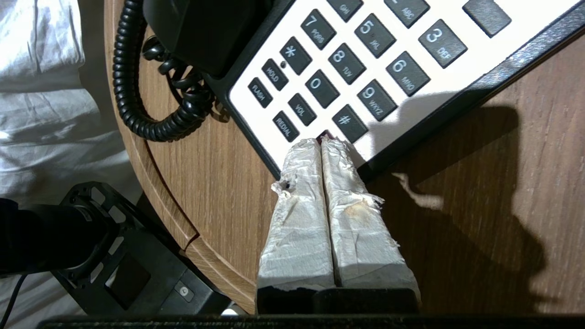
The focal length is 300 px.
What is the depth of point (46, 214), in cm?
36.9
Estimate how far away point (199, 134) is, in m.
0.22
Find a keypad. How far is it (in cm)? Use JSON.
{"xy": [344, 61], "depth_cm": 12.4}
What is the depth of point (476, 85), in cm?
10.3
